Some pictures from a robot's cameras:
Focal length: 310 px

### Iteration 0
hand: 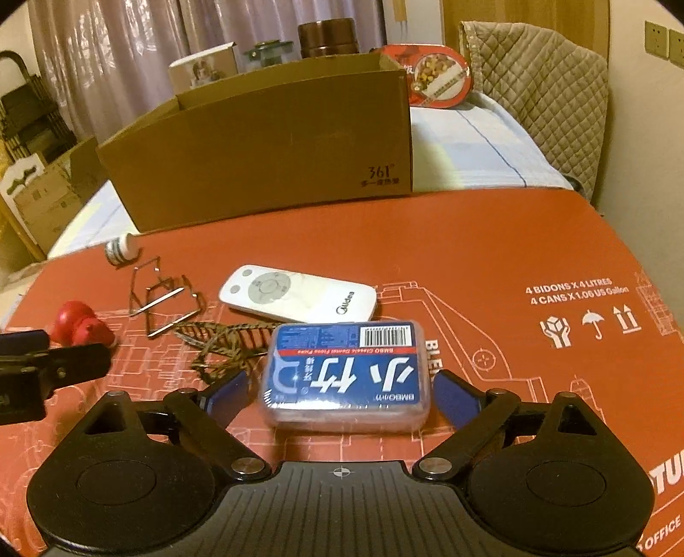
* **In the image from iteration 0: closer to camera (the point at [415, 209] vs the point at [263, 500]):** point at [263, 500]
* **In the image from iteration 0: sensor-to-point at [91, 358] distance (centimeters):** 12.4

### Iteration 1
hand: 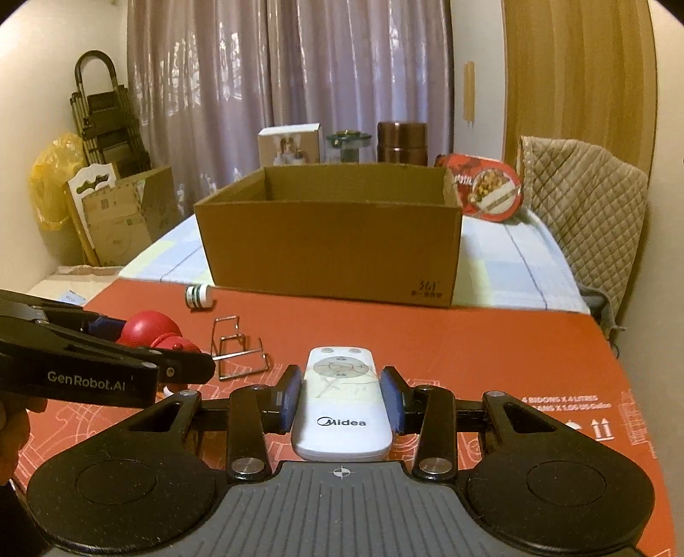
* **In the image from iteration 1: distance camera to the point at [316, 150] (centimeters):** 62.5
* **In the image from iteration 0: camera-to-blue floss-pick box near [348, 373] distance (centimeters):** 15.0
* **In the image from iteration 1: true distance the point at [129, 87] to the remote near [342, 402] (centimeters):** 233.4
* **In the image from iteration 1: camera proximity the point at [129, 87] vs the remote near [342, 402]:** remote near [342, 402]
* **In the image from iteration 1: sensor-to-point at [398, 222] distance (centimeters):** 32.8
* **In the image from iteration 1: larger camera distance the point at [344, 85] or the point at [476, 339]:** point at [344, 85]
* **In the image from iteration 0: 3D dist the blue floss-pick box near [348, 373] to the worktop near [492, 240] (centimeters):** 17.9
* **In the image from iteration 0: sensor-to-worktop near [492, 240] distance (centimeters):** 24.7
